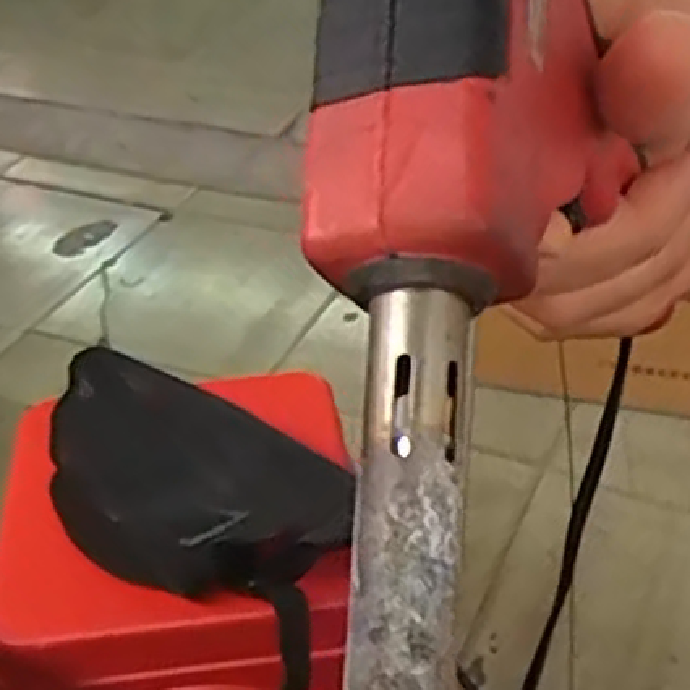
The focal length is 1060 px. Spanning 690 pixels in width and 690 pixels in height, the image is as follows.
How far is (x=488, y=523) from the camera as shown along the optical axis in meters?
1.202

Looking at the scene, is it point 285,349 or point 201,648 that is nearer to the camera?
point 201,648

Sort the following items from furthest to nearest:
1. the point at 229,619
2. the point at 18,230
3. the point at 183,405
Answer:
the point at 18,230 → the point at 183,405 → the point at 229,619

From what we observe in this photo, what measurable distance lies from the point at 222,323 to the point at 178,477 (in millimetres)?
838

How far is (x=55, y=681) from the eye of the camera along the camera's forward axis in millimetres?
680

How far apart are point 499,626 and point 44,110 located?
149.0 centimetres

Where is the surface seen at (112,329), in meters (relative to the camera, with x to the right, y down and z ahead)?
(-0.340, -0.022, 1.532)

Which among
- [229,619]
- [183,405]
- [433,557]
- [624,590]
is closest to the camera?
[433,557]

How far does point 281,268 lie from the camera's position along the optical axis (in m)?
1.588

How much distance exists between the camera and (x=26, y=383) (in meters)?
1.475

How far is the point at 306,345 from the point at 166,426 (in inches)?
29.09

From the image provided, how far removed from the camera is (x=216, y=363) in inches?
56.81

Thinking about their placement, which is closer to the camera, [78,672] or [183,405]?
[78,672]

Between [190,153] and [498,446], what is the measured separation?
913 millimetres

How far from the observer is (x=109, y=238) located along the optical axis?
1750 millimetres

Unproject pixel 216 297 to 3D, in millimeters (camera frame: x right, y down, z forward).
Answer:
(-193, -71, 1571)

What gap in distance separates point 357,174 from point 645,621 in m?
1.006

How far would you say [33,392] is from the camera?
1461 mm

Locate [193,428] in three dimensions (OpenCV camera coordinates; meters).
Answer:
(-0.105, 0.058, 0.728)

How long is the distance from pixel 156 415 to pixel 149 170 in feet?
4.136

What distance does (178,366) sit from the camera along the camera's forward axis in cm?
145.7

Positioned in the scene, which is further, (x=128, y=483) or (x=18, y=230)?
(x=18, y=230)

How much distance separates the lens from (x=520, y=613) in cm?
108.9
